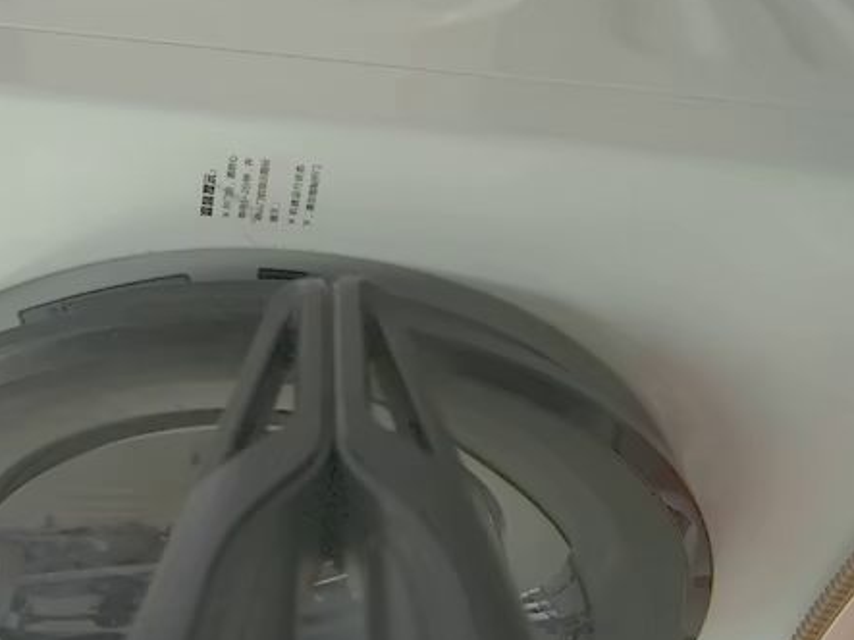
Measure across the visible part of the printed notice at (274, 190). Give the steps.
Physical span ≈ 4.9 cm
Opposite edges: (199, 184), (320, 195)
Span in pixels = √((320 - 199)² + (195 - 184)²) = 121 px
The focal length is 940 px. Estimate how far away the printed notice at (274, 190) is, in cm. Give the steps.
Distance = focal length · physical span / span in pixels = 940 · 4.9 / 121 = 38.1 cm
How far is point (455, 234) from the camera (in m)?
0.391
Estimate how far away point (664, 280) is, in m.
0.406
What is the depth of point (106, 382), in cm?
38.9
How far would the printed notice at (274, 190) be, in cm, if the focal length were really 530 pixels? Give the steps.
Distance = focal length · physical span / span in pixels = 530 · 4.9 / 121 = 21.5 cm
